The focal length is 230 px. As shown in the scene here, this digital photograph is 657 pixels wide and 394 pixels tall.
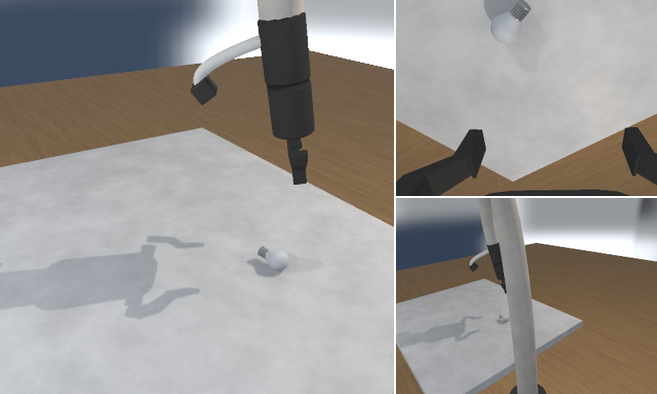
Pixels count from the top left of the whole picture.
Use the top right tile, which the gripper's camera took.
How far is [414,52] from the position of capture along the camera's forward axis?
10.09 inches

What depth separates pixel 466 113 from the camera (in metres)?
0.315

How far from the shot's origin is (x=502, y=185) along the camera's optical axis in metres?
2.125

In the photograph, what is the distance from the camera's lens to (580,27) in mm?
222

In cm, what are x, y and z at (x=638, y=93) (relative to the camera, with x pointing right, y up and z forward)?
(14.4, 0.5, 27.7)

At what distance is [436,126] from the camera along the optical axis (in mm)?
337

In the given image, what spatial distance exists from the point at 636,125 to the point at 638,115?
1361mm

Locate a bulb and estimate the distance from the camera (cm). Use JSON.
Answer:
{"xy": [509, 23], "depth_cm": 20.1}

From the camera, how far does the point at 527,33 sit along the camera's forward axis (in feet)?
0.759

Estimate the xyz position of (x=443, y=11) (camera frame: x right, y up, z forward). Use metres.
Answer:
(-0.077, 0.081, 0.223)

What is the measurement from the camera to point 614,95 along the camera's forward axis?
28.2 centimetres

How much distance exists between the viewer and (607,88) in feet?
0.899

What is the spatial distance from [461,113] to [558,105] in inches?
5.08

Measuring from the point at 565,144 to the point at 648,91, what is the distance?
0.485 ft

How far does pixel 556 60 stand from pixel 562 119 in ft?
0.322
